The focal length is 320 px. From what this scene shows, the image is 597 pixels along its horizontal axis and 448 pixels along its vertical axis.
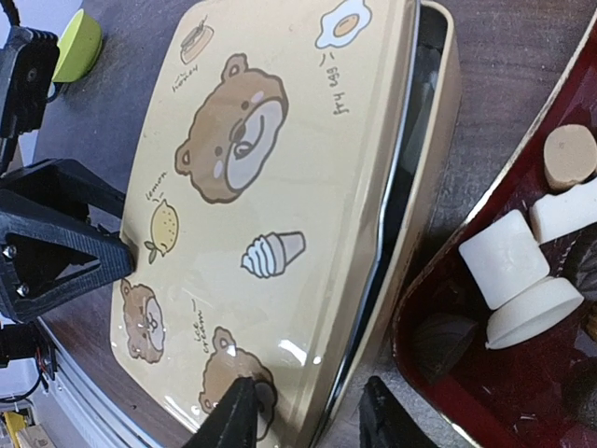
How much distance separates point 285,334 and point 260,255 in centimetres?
2.4

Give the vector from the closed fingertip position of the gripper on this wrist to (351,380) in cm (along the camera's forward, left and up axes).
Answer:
(0.1, -1.4, 0.3)

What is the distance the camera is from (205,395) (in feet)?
0.33

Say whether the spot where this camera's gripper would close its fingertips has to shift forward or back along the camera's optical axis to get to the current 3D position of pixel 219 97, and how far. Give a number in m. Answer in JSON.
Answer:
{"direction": "forward", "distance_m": 0.020}

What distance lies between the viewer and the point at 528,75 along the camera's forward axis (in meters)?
0.11

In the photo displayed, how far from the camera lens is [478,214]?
10.3 cm

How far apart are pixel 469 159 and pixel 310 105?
0.08 meters

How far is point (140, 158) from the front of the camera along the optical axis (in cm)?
13.5

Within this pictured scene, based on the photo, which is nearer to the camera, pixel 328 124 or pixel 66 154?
pixel 328 124

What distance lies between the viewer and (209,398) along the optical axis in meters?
0.10

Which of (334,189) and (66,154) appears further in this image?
(66,154)

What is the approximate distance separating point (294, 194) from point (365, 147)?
0.080 feet

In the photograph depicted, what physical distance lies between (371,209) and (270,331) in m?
0.04

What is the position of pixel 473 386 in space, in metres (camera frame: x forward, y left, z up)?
(0.108, -0.072, -0.070)

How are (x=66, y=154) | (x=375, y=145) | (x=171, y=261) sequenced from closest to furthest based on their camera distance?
(x=375, y=145) < (x=171, y=261) < (x=66, y=154)

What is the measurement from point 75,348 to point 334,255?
1.314ft

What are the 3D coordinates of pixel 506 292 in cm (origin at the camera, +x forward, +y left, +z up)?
(9.4, -7.2, -2.5)

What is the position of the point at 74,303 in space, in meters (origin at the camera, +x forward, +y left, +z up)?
(0.305, 0.277, -0.099)

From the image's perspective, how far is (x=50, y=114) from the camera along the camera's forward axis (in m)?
0.44

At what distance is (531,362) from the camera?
0.322 feet

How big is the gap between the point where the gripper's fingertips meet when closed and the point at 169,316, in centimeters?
6.0

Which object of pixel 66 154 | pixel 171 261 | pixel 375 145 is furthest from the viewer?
pixel 66 154

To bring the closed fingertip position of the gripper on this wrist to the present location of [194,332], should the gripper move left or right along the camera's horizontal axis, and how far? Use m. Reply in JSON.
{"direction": "left", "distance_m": 0.041}

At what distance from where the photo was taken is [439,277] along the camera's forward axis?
116mm

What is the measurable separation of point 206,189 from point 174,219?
20 millimetres

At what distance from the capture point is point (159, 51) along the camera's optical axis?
0.817ft
